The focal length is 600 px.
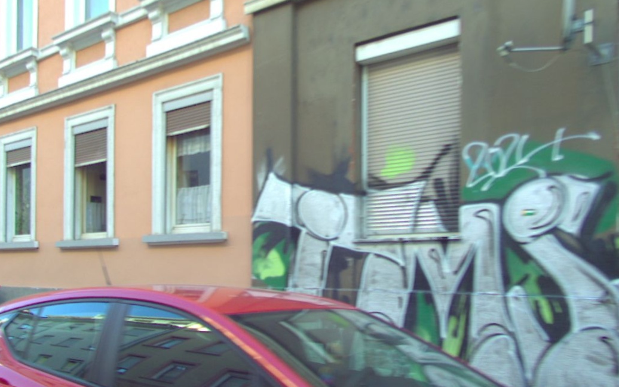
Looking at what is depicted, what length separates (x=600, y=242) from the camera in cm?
528

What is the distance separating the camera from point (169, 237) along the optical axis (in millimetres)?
7866

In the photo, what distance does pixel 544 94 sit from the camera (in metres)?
5.60

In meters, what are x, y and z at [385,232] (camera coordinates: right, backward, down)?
(0.79, -6.49, 0.41)

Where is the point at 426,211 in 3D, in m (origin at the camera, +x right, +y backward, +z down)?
(1.16, -6.28, 0.19)

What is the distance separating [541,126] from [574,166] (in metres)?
0.44

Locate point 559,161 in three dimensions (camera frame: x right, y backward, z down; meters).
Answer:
(2.12, -5.54, -0.25)

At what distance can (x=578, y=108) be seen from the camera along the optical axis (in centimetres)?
545

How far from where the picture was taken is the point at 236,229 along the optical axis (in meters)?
7.37

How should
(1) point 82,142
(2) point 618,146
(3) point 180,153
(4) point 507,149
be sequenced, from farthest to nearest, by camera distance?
(1) point 82,142 → (3) point 180,153 → (4) point 507,149 → (2) point 618,146

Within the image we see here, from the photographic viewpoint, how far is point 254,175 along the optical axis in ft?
23.7

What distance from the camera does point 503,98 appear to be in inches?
226

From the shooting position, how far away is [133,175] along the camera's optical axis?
8539 millimetres

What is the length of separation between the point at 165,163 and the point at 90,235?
2.11 meters

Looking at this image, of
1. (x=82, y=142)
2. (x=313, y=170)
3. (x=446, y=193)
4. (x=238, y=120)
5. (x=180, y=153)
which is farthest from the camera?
(x=82, y=142)

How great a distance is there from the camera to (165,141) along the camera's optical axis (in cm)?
827

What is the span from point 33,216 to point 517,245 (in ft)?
26.0

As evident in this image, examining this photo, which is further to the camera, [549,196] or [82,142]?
[82,142]

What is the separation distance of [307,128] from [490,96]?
200 cm

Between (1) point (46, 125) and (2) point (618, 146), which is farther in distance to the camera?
(1) point (46, 125)

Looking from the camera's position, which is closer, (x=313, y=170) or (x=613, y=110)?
(x=613, y=110)

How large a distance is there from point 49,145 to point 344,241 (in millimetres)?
5975

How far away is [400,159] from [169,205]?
11.2ft
